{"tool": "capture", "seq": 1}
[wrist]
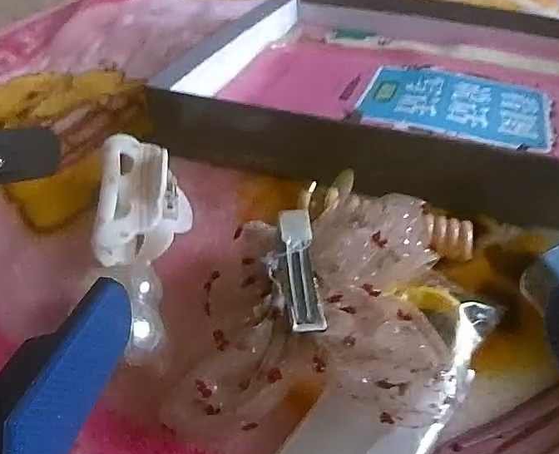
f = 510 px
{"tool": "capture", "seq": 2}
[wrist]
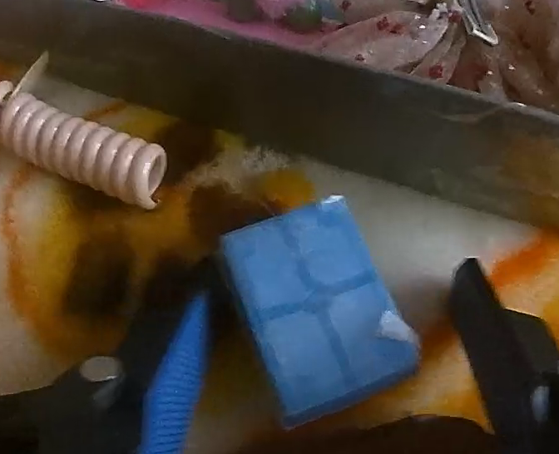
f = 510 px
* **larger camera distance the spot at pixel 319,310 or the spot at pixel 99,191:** the spot at pixel 99,191
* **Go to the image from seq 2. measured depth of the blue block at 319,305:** 0.100 meters
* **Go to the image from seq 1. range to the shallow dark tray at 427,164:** 0.219 meters
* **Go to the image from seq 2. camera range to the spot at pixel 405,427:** 0.105 meters
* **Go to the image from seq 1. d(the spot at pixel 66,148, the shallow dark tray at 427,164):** 0.207 meters
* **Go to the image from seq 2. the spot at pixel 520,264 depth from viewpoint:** 0.126 meters
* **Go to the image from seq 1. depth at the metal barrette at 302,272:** 0.162 meters
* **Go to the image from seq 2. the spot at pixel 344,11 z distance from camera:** 0.161 meters
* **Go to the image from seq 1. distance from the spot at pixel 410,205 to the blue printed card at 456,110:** 0.154 meters
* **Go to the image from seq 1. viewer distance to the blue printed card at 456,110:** 0.298 meters
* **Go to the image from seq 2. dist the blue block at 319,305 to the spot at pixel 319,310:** 0.001 meters
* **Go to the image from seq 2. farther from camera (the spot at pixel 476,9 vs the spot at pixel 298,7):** the spot at pixel 298,7
